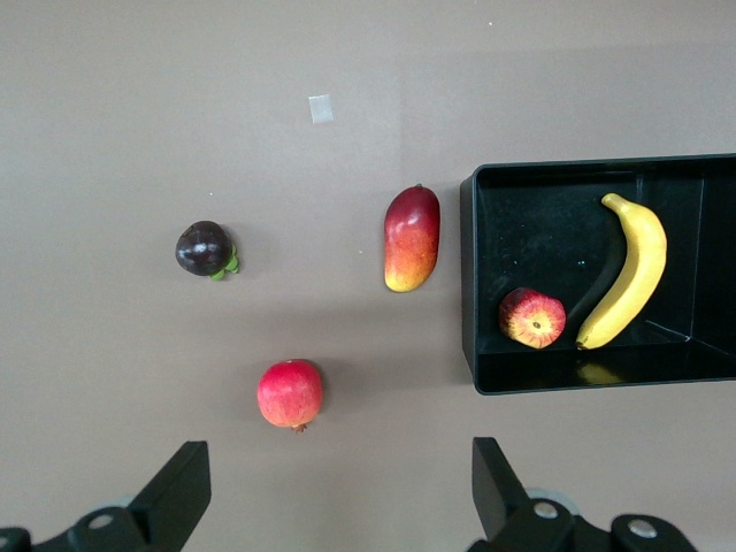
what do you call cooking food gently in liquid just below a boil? simmering
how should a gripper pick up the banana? grip it gently across the middle so it doesn't bruise.
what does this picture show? a few pieces of fruit on a plain greyish surface, some of them inside a black tray, with dark gripper fingers at the bottom edge.
the depth at the apple located at <531, 319>? 50.1 centimetres
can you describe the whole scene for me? a black tray on the right holds a banana and a red and yellow apple. to the left of it, on a plain greyish surface, are a mango, a red pomegranate-like fruit and a dark purple round fruit with green leaves at one end. two black gripper fingers poke in from the bottom.
